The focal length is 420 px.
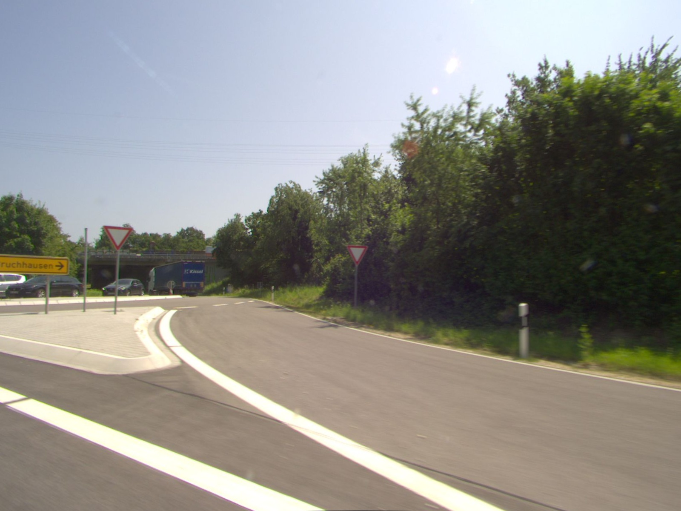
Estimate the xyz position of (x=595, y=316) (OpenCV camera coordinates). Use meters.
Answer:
(7.09, 1.63, 11.31)

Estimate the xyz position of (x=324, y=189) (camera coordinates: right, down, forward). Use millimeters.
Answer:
(-927, -3794, 25140)

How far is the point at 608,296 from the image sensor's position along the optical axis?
35.6ft

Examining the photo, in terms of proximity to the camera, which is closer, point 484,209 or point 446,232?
point 484,209

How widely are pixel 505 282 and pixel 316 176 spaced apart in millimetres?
14556

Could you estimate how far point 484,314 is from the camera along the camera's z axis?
46.6 feet

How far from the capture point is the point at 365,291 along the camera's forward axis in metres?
22.3

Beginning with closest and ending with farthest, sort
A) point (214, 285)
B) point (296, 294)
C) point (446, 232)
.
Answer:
point (446, 232), point (296, 294), point (214, 285)

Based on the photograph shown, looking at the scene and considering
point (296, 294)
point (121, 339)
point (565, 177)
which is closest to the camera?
point (121, 339)

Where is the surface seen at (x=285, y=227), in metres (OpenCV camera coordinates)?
(-5.53, -2.76, 42.60)

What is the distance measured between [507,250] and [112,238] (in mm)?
12735

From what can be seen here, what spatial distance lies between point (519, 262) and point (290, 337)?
309 inches

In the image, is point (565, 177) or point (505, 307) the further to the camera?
point (505, 307)

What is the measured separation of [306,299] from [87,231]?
49.9 ft

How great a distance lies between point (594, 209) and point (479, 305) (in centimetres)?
493

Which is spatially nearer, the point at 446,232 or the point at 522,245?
the point at 522,245

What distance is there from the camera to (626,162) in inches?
419

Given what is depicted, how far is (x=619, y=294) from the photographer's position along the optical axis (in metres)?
10.7

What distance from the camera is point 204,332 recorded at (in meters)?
10.5

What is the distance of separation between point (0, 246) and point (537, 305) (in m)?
41.0

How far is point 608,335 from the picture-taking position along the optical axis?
1059 cm

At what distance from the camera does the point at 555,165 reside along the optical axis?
41.0 ft

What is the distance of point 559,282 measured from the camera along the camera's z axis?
12036 mm
